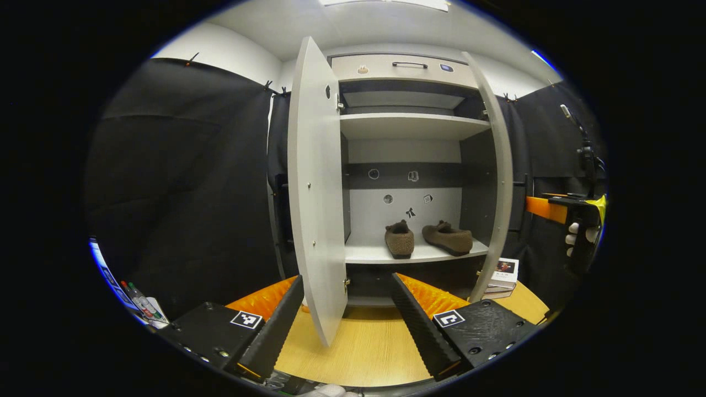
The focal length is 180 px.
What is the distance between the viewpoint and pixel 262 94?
84.1 centimetres

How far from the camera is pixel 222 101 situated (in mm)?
582

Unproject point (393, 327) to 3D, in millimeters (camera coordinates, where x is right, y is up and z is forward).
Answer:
(143, -496, 440)

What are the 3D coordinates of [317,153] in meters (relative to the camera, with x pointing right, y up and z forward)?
(-0.057, 0.089, 0.282)

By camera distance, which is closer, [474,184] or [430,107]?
[474,184]

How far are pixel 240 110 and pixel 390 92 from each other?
2.642 feet

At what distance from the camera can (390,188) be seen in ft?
2.33

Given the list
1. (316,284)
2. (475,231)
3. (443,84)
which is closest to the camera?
(316,284)

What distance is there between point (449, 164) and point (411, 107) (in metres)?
0.33

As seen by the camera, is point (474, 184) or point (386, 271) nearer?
point (474, 184)

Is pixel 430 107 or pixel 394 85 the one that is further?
pixel 430 107

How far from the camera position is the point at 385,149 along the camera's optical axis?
69.3cm

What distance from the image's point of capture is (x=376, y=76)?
403 mm

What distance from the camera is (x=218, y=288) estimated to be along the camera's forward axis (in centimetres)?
59.9

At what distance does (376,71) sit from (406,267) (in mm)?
843

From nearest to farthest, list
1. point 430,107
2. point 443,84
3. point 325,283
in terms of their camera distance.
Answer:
point 325,283, point 443,84, point 430,107

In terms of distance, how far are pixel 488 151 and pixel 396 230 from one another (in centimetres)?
42.9

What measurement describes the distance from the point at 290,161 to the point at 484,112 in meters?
0.55

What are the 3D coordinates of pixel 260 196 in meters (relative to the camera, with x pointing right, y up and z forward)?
(-0.555, 0.030, 0.973)

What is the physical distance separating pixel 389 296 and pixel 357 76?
2.648 ft

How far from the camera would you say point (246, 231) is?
0.86 meters

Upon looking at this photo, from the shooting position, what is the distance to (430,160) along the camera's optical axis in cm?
67.5

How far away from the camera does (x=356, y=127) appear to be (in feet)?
1.69
